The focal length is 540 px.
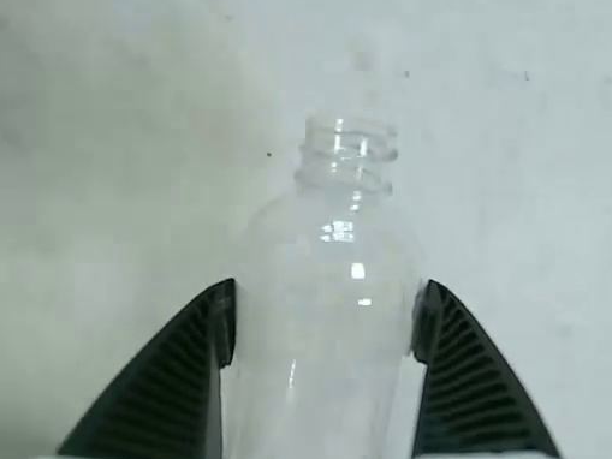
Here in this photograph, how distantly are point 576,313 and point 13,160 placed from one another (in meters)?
0.211

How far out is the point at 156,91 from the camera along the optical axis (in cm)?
18.2

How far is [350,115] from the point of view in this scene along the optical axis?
0.612 ft

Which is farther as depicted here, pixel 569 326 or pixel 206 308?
pixel 569 326

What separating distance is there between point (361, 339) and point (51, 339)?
116mm

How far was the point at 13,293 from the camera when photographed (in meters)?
0.194

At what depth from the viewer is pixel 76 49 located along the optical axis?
0.176 meters

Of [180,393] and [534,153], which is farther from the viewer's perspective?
[534,153]

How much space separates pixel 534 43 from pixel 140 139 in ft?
0.453

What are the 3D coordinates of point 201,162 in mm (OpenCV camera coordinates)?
(-36, -23, 188)

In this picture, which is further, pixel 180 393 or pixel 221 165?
pixel 221 165

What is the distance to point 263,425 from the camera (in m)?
0.159

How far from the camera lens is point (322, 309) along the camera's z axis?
6.04 inches

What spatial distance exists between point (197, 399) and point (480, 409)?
0.165 ft

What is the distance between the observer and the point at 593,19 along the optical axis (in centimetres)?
18.6

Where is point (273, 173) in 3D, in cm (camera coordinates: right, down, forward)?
(-1.1, -1.9, 19.0)

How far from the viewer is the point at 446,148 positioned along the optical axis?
0.191 metres
